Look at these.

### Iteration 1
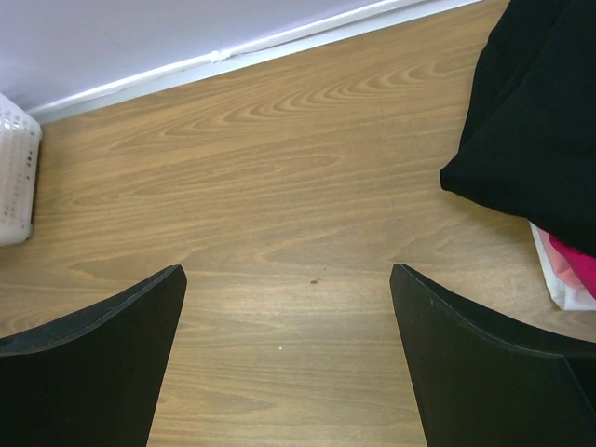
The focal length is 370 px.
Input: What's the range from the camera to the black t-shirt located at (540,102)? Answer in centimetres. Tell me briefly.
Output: Roughly 23.9 cm from the viewpoint.
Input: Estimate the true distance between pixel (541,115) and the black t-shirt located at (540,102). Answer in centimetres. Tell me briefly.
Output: About 1.0 cm apart.
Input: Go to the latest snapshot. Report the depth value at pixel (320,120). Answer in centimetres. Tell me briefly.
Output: Somewhere near 39.1 cm.
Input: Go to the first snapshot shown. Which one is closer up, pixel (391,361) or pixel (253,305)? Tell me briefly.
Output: I'd say pixel (391,361).

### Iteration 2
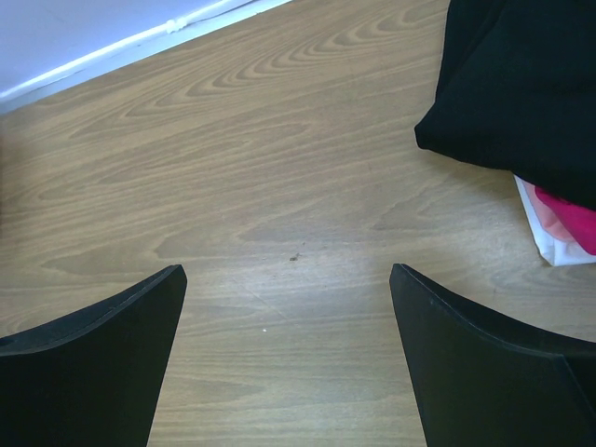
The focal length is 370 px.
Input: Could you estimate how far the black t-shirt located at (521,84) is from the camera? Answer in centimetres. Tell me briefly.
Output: Somewhere near 21.0 cm.
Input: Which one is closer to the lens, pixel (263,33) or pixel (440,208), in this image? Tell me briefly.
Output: pixel (440,208)
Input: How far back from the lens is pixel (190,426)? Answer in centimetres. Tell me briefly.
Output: Roughly 36.4 cm from the viewpoint.
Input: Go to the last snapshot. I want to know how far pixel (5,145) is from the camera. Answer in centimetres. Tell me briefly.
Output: About 52.7 cm.

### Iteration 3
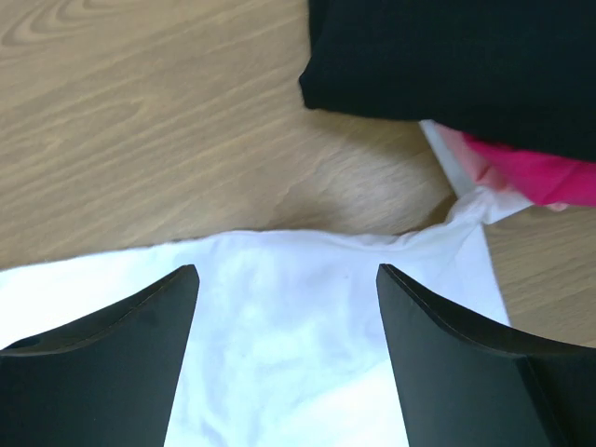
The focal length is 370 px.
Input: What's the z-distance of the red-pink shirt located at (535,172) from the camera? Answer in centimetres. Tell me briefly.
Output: Maybe 16.3 cm.
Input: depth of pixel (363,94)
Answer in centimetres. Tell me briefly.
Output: Looks like 17.1 cm.

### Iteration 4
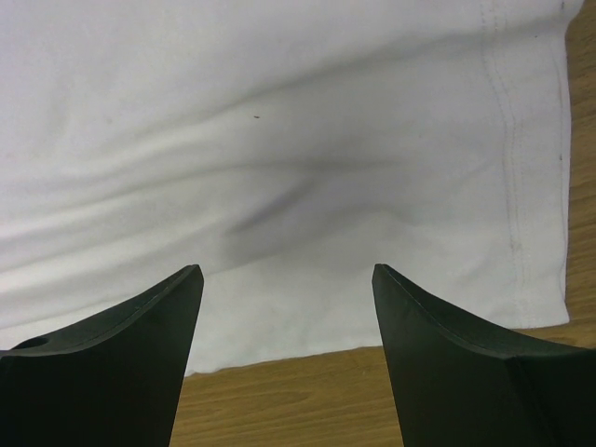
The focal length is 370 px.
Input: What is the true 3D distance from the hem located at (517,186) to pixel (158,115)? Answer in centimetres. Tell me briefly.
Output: It comes to 15.5 cm.
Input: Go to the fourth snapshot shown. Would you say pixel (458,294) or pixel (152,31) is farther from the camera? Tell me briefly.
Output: Pixel (458,294) is the farther one.
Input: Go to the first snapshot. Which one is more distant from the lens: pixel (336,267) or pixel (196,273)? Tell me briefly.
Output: Pixel (196,273) is the farther one.
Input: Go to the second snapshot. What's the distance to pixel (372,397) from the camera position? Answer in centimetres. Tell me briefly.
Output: Roughly 30.1 cm from the viewpoint.
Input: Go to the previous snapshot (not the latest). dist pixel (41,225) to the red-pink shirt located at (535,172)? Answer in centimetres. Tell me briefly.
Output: They're about 29.3 cm apart.
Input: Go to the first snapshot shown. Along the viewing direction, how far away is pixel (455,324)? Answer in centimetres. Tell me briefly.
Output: I'd estimate 8.8 cm.
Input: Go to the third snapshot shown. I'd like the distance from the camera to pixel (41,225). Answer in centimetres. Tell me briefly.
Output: The camera is 24.4 cm from pixel (41,225).
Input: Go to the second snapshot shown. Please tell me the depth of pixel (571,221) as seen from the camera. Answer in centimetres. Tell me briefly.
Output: It's about 20.9 cm away.
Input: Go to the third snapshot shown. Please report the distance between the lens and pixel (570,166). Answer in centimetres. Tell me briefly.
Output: 16.1 cm, roughly.
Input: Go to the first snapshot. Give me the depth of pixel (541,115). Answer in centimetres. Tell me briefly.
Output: About 23.6 cm.
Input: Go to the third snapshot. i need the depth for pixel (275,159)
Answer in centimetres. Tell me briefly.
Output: It's 23.5 cm away.
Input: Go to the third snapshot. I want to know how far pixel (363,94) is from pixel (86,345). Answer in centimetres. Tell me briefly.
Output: Roughly 14.9 cm.
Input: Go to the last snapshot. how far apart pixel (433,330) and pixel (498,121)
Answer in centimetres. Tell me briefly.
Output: The distance is about 9.9 cm.
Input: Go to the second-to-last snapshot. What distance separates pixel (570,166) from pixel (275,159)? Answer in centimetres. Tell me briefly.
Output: Straight line: 15.6 cm.
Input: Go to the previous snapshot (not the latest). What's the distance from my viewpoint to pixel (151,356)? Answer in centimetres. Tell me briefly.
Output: Around 10.3 cm.
